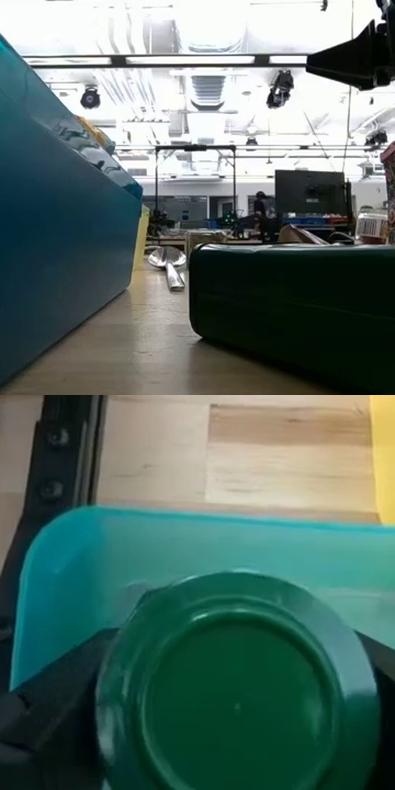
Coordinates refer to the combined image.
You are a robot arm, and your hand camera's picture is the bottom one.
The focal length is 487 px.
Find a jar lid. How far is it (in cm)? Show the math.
Location: (235, 702)
Edges: (96, 698), (377, 698)
Size in the image = 377 - 96 = 281 px
True size ≈ 4.4 cm
Depth = focal length · true size / size in the image = 487 · 4.4 / 281 = 7.6 cm
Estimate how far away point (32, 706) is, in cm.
6.9
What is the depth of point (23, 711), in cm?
6.8
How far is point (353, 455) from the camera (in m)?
0.194
